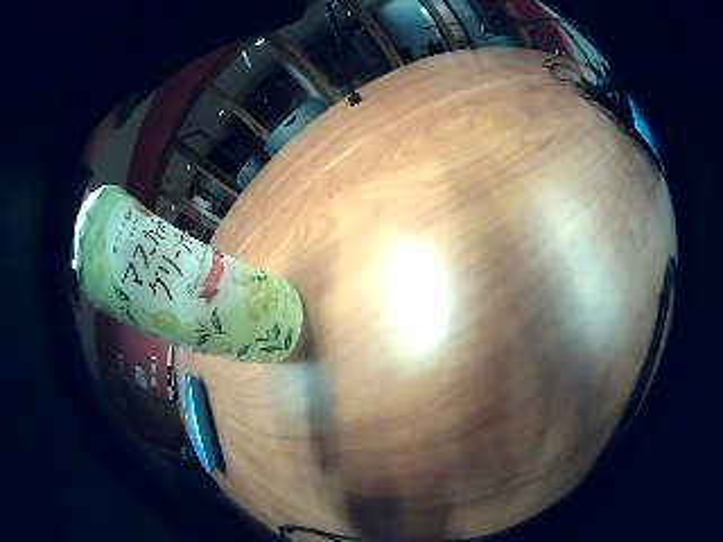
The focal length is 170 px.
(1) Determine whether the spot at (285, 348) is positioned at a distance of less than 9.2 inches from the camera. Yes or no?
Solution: yes
